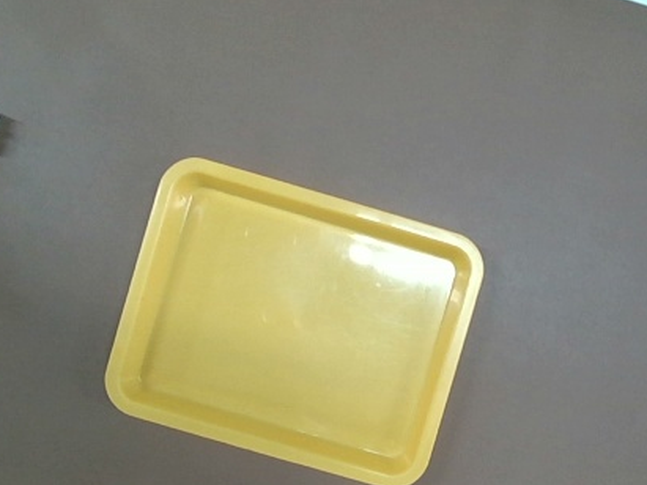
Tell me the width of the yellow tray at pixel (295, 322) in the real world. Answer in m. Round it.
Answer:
0.33 m.
